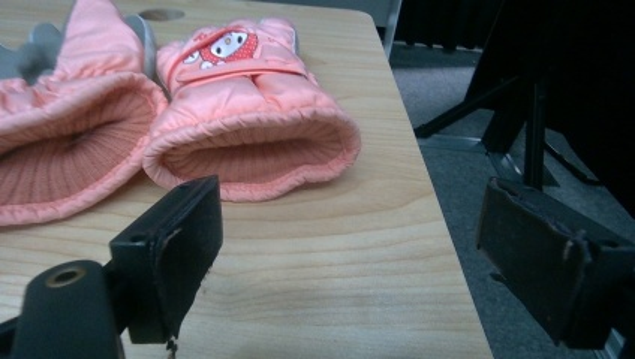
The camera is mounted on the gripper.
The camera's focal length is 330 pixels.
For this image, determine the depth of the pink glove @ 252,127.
13.7 cm

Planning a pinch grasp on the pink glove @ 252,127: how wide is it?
7.9 cm

